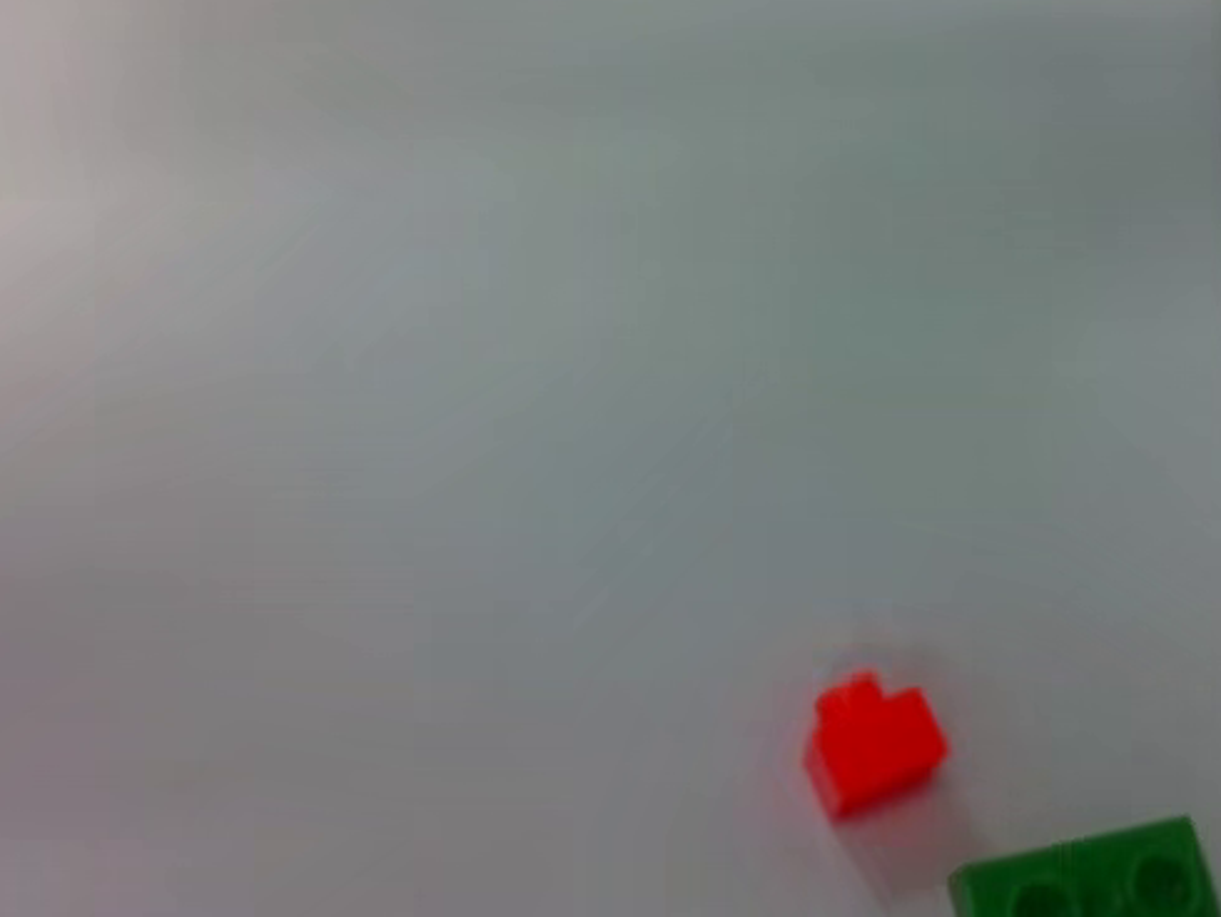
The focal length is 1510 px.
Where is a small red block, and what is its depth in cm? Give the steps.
Location: (875, 743)
Endpoints: (811, 769), (933, 708)
Apparent size = sqrt((933 - 811)**2 + (769 - 708)**2) = 136 px
Physical size ~ 1.8 cm
Distance = focal length * physical size / apparent size = 1510 * 1.8 / 136 = 20.0 cm
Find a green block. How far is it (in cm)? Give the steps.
Location: (1087, 880)
Endpoints: (960, 867), (1209, 867)
Apparent size = 1209 - 960 = 249 px
Physical size ~ 3.2 cm
Distance = focal length * physical size / apparent size = 1510 * 3.2 / 249 = 19.4 cm
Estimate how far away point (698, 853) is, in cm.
20.1
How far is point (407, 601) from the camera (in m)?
0.214
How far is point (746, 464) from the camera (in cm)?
22.6
